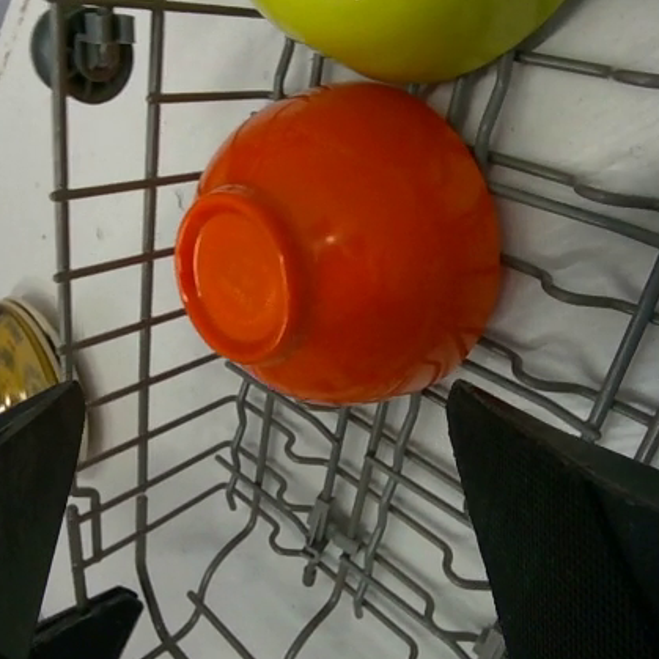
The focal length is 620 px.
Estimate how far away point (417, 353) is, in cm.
17.4
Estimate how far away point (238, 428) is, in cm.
30.7
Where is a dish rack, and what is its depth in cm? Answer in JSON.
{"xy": [343, 499], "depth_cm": 26.9}
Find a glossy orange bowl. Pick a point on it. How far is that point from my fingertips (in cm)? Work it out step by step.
Where the fingertips would meet: at (261, 380), depth ≈ 14.9 cm
Glossy orange bowl: at (337, 255), depth ≈ 16.0 cm
Ahead = object depth − fingertip depth = 16.0 − 14.9 = 1.1 cm
Right of the fingertips ≈ 1.9 cm
Down from the fingertips ≈ -3.1 cm
Total distance = √(ahead² + right² + down²) = √(1.1² + 1.9² + (-3.1)²) = 3.8 cm
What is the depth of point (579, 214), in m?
0.166
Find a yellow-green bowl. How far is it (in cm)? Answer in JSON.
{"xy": [420, 0], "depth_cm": 14.1}
